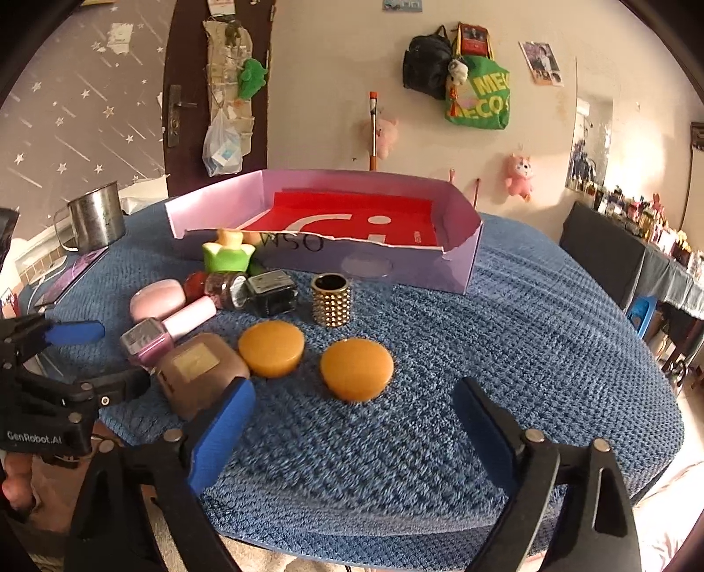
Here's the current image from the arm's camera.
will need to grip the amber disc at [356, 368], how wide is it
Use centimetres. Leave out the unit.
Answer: 4
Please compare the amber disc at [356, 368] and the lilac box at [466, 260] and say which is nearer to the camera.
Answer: amber disc
